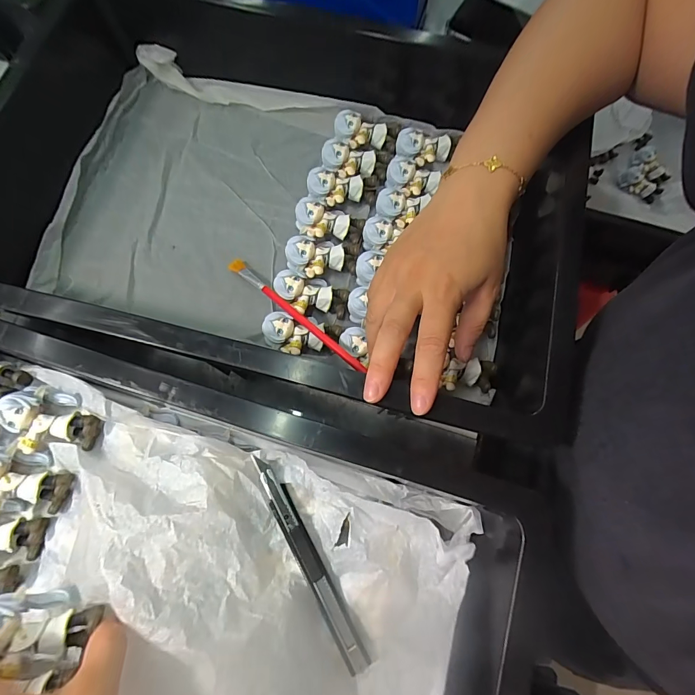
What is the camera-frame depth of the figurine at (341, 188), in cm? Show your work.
Edge pixels: (306, 183), (375, 193)
Actual size parallel to the image plane ≈ 6.5 cm
Apparent size = √((375 - 306)² + (193 - 183)²) = 70 px
Focal length ≈ 380 px
Distance from the camera = focal length × actual size / apparent size = 380 × 6.5 / 70 = 35.3 cm
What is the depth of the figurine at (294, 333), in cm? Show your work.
Edge pixels: (261, 328), (322, 344)
Actual size parallel to the image plane ≈ 5.1 cm
Apparent size = √((322 - 261)² + (344 - 328)²) = 63 px
Distance from the camera = focal length × actual size / apparent size = 380 × 5.1 / 63 = 30.8 cm
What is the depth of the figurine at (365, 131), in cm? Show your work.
Edge pixels: (334, 125), (394, 142)
Actual size parallel to the image plane ≈ 6.2 cm
Apparent size = √((394 - 334)² + (142 - 125)²) = 62 px
Distance from the camera = focal length × actual size / apparent size = 380 × 6.2 / 62 = 38.0 cm
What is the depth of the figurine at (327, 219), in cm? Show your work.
Edge pixels: (295, 207), (360, 235)
Actual size parallel to the image plane ≈ 6.3 cm
Apparent size = √((360 - 295)² + (235 - 207)²) = 71 px
Distance from the camera = focal length × actual size / apparent size = 380 × 6.3 / 71 = 33.7 cm
